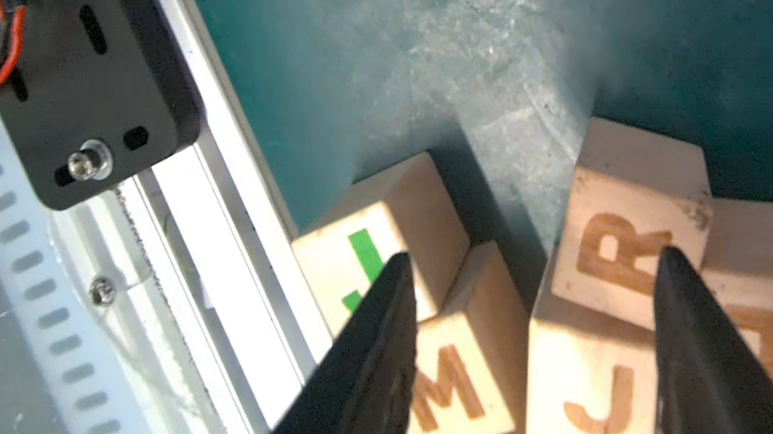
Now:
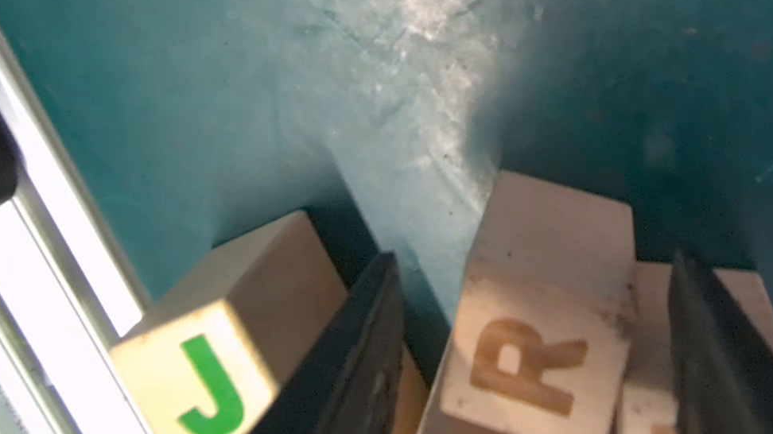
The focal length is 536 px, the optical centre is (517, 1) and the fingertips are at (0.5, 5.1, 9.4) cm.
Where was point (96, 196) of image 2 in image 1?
[260, 143]
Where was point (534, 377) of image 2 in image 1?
[628, 264]
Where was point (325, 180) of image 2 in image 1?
[446, 127]
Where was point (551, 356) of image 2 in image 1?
[643, 245]
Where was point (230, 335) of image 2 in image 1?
[386, 230]
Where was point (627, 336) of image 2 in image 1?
[705, 227]
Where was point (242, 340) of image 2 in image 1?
[395, 235]
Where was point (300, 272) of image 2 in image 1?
[428, 198]
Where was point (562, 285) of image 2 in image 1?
[651, 186]
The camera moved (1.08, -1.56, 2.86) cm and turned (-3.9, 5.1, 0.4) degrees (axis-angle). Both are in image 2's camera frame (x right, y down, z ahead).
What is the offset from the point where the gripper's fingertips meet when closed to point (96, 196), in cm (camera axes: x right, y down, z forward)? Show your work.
In image 1: (260, 143)
Lens distortion: small
Without the rotation = (260, 143) rotated by (3.9, -5.1, -0.4) degrees = (204, 112)
Shift in x = 204 - 96 = 108 px
Pixels from centre = 204 - 517 = -313 px
Depth = (focal length × move right - pixels from centre × move ahead) / shift = (536 × 1.08 - (-313) × 2.86) / 108 = (578.88 - (-895.18)) / 108 = 1474.06 / 108 = 13.6 cm
Right of the camera ≈ -10.7 cm
Down from the camera ≈ 4.7 cm
Offset = (right, down, depth) - fingertips = (-10.7, 4.7, 13.6) - (0.5, 5.1, 9.4) = (-11.2, -0.4, 4.2) cm
If I closed now, would that point be between the fingertips? no
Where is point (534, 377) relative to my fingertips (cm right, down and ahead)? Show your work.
In image 1: (628, 264)
Lens distortion: small
Without the rotation = (628, 264) rotated by (3.9, -5.1, -0.4) degrees = (578, 216)
Shift in y = 216 - 377 = -161 px
Pixels from centre = 216 - 1 = 215 px
Depth = (focal length × move down - pixels from centre × move ahead) / shift = (536 × (-1.56) - 215 × 2.86) / (-161) = (-836.16 - 614.9) / (-161) = -1451.06 / (-161) = 9.0 cm
Right of the camera ≈ 0.3 cm
Down from the camera ≈ 5.9 cm
Offset = (right, down, depth) - fingertips = (0.3, 5.9, 9.0) - (0.5, 5.1, 9.4) = (-0.2, 0.8, -0.4) cm
If I closed now, would that point be between the fingertips? yes
